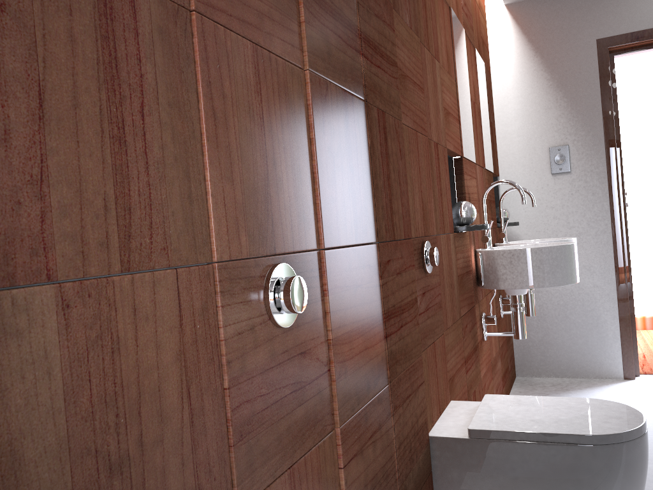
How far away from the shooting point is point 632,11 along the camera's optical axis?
1.05 m

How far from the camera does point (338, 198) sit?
3.54ft

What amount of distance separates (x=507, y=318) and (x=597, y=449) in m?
0.30

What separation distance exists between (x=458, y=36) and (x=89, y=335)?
3.18 ft

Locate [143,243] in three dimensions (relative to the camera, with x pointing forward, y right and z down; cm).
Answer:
(60, -19, 0)

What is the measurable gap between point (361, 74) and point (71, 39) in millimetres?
809

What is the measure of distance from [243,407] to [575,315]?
0.71 metres

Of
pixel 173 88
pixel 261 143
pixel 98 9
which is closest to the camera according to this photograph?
pixel 98 9

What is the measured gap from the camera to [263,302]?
0.81 meters

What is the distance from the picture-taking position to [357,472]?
1.06 m

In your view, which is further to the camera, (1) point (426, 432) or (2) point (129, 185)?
(1) point (426, 432)

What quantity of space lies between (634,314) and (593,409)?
20cm

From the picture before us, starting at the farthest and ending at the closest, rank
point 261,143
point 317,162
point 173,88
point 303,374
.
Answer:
point 317,162 → point 303,374 → point 261,143 → point 173,88

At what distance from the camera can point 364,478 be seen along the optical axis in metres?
1.09

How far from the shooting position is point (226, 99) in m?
0.76

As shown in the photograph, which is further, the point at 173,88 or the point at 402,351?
the point at 402,351

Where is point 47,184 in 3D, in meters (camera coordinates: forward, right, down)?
(0.50, -0.25, -0.05)

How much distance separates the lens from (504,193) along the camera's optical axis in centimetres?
115

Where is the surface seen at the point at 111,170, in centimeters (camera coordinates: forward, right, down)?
(57, -22, -8)

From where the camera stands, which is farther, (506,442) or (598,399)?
(506,442)

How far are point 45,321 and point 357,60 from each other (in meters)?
0.94

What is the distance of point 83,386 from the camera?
0.52 m

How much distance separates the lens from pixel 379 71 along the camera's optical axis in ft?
4.10
